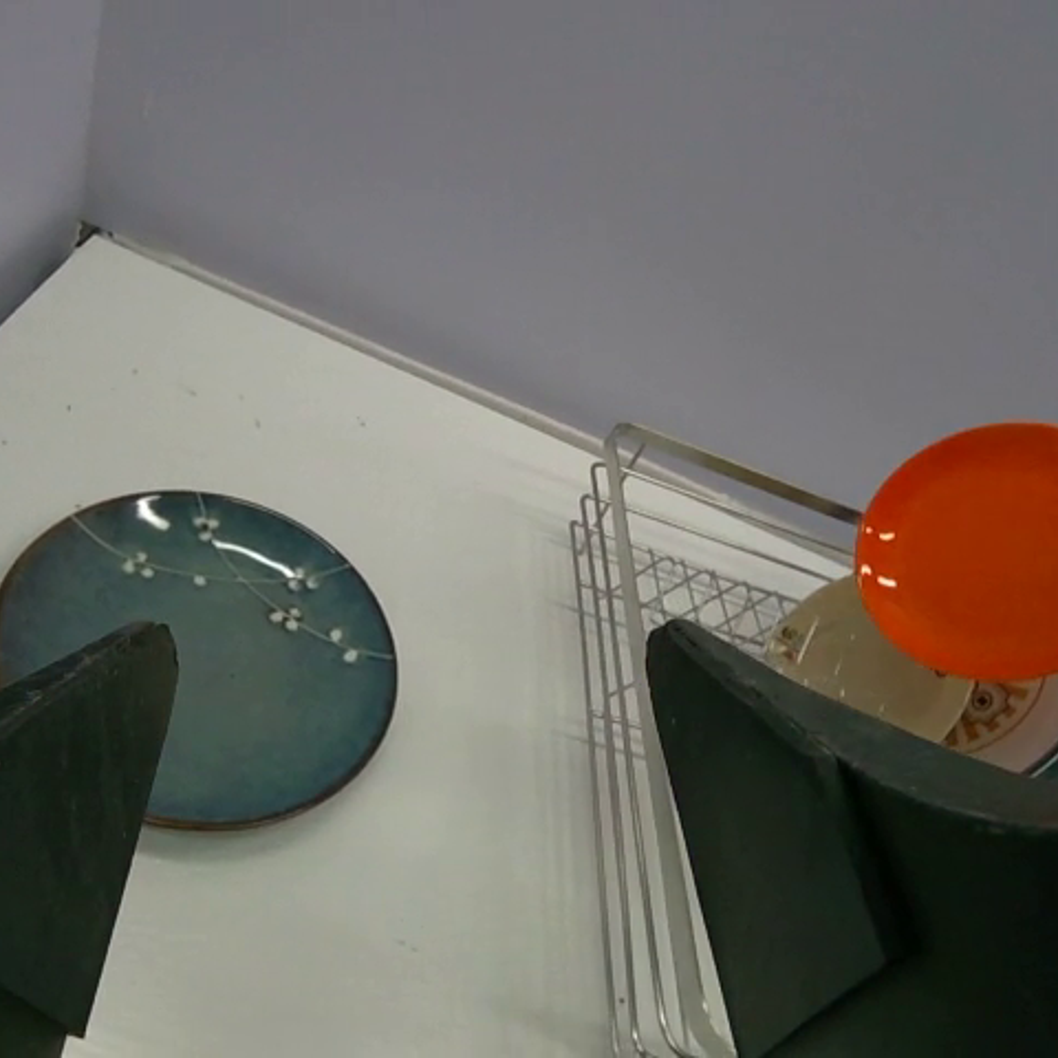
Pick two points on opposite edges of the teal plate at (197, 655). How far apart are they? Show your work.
Actual size: about 20.9 cm
Edge pixels: (55, 524), (351, 778)
Size in pixels = sqrt((351 - 55)^2 + (778 - 524)^2) = 390 px
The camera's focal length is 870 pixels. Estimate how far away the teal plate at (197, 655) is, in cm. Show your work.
Distance from the camera = focal length * actual size / size in pixels = 870 * 20.9 / 390 = 46.6 cm
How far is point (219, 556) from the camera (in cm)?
50.5
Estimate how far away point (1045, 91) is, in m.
0.551
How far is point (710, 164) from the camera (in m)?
0.612
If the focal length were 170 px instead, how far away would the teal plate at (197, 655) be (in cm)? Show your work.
Distance from the camera = focal length * actual size / size in pixels = 170 * 20.9 / 390 = 9.1 cm
